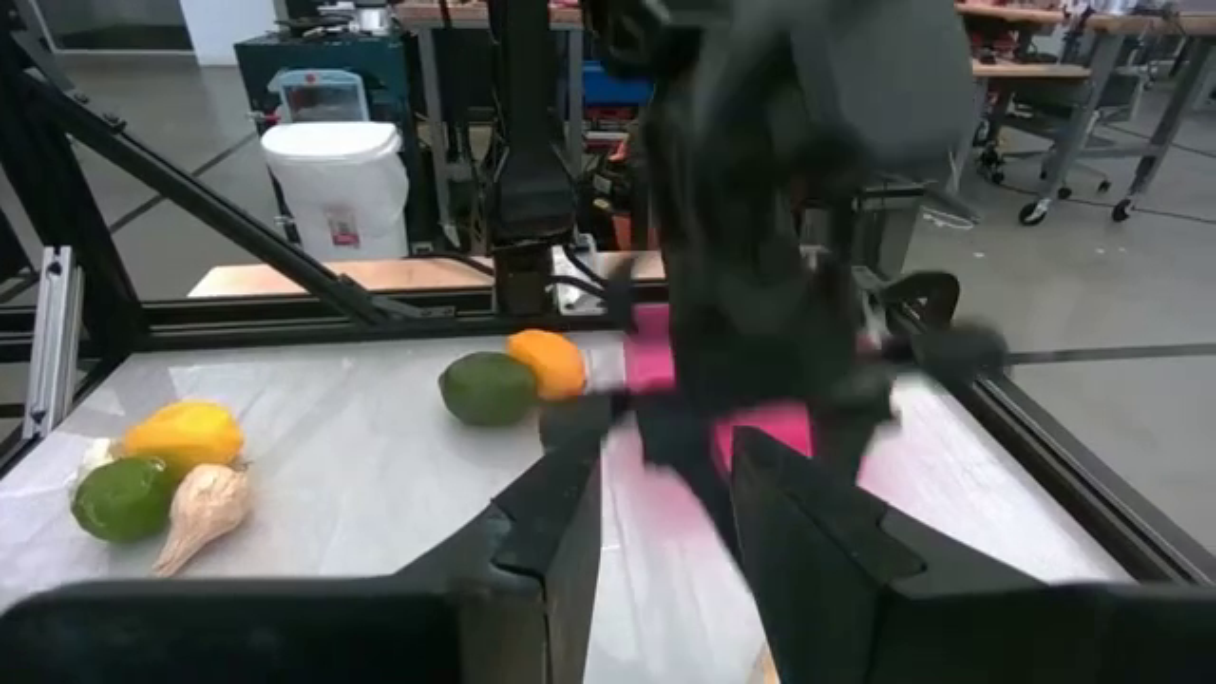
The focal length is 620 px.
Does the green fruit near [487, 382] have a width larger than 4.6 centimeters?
yep
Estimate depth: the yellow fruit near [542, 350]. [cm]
48.2 centimeters, roughly.
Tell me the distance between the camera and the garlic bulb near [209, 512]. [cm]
It's roughly 36.0 centimeters from the lens.
